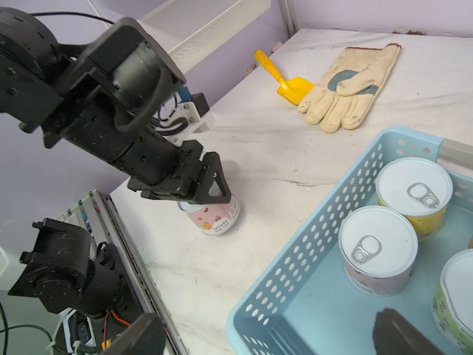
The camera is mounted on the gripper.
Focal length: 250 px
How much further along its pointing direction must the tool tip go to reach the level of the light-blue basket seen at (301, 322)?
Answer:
Still 0.132 metres.
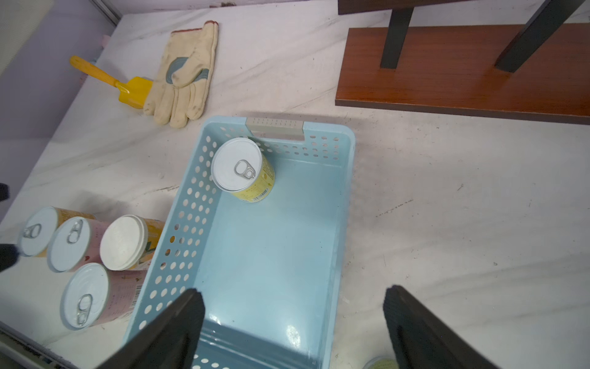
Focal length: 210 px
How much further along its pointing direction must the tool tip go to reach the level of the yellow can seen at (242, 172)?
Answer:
Still 0.191 metres.
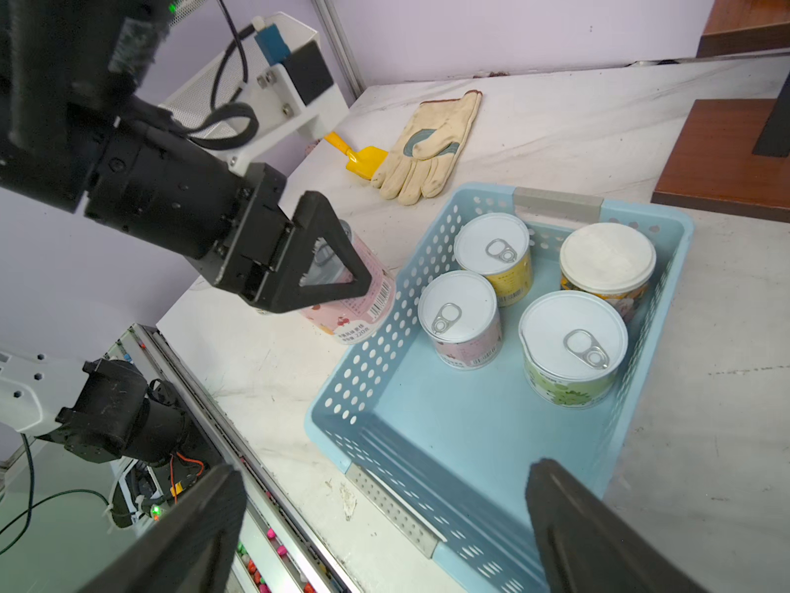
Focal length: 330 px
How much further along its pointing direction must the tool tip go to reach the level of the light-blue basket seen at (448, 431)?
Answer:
Still 0.168 metres.
